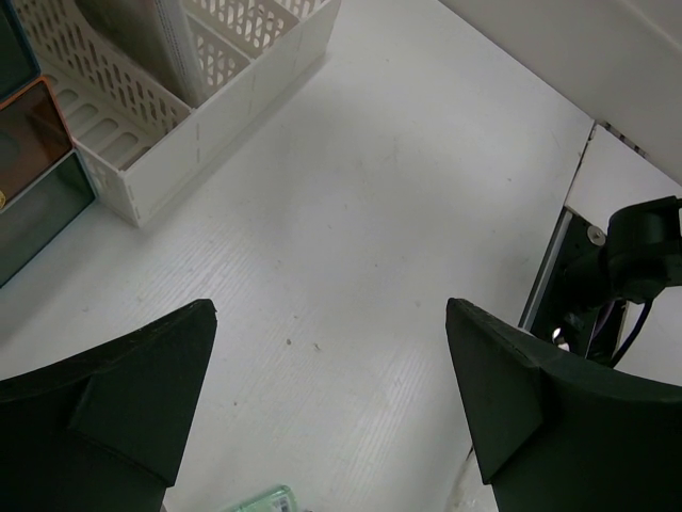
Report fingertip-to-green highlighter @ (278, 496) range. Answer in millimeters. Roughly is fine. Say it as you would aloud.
two hundred fifty-three millimetres
